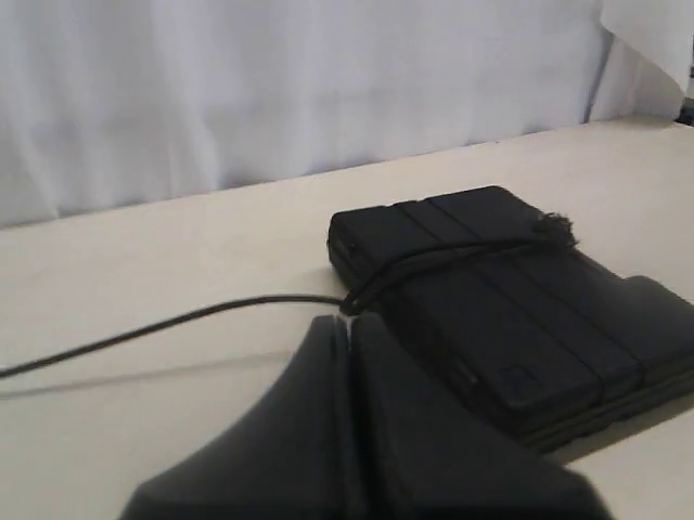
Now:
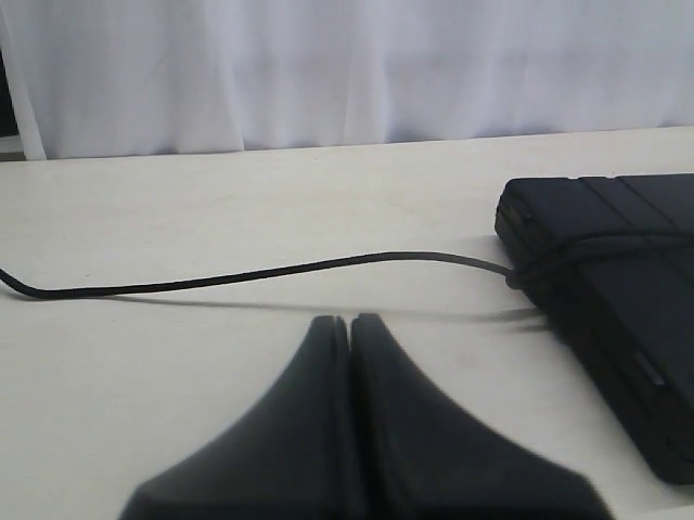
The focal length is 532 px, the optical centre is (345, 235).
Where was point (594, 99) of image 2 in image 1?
[404, 128]
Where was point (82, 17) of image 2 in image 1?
out of view
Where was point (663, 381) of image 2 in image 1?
[476, 379]
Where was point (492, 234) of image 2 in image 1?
[327, 265]
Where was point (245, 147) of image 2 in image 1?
[60, 214]
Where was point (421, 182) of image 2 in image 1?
[256, 225]
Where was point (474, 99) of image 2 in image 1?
[297, 139]
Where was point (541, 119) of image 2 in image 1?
[362, 151]
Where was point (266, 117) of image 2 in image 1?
[79, 180]
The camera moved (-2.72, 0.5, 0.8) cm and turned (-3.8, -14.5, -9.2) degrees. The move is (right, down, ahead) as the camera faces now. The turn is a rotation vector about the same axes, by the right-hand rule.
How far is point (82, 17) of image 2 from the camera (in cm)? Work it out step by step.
In image 1: out of view, so can't triangulate
Estimated depth ≈ 55.6 cm
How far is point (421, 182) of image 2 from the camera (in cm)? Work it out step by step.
In image 1: (256, 225)
Lens distortion: small
With the camera's turn undone = (256, 225) rotated by (3.8, 14.5, 9.2) degrees = (397, 187)
Parallax in x = 397 − 421 = -24 px
Pixels from centre = 397 − 345 = 52 px
Depth = (focal length × move right − pixels from centre × move ahead) / parallax = (532 × (-2.72) − 52 × 0.8) / (-24) = (-1447.04 − 41.6) / (-24) = -1488.64 / (-24) = 62.0 cm
